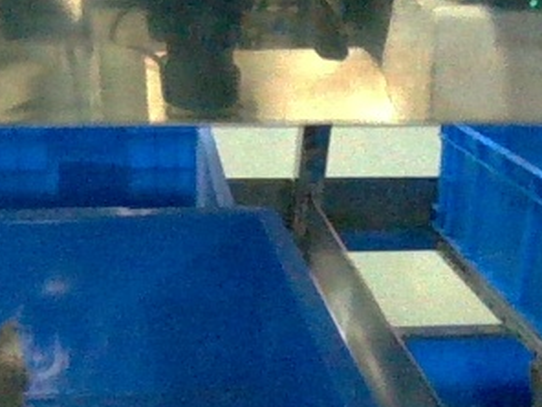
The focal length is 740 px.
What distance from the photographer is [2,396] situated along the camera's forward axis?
0.093 metres

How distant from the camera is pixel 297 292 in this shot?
1.591 ft

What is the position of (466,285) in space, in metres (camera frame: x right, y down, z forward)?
(0.259, 0.109, 1.017)

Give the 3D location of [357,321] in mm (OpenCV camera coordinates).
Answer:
(87, 120, 762)

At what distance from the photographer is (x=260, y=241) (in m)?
0.588

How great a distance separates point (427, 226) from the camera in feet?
3.622

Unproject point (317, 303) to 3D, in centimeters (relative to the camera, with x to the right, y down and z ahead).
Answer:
(2.8, 6.2, 46.6)

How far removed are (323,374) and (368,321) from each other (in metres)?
0.339

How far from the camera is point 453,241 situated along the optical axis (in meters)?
1.014

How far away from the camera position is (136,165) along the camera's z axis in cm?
100.4

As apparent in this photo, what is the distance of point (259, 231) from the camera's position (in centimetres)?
59.3

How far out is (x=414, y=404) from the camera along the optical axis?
0.611m

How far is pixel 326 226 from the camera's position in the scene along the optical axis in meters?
0.936
